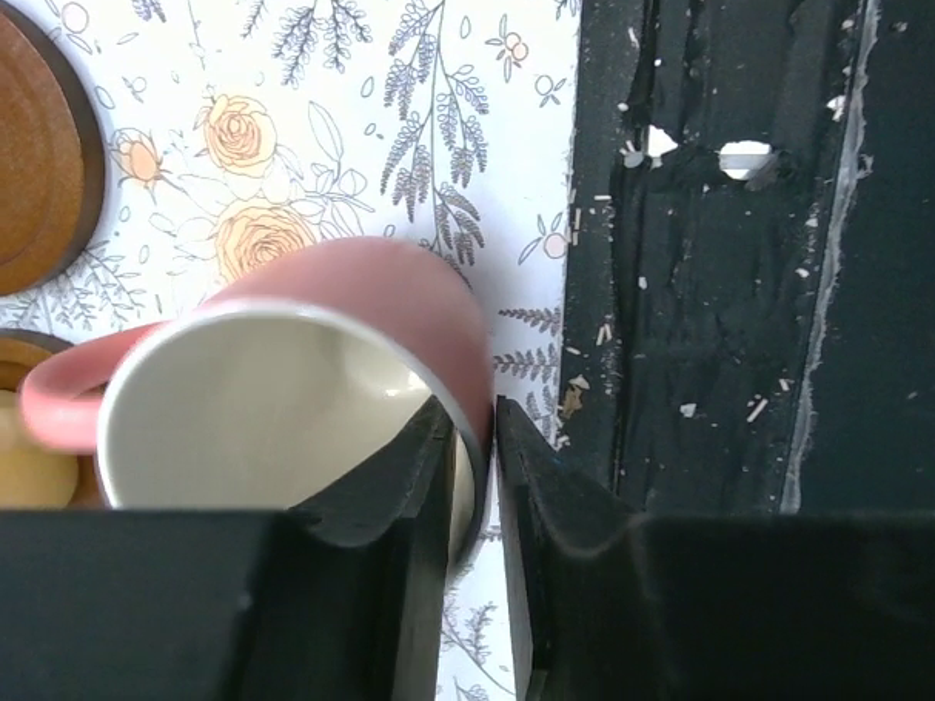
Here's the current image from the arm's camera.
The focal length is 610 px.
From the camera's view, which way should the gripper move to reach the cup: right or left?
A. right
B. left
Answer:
B
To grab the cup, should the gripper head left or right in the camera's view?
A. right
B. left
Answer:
B
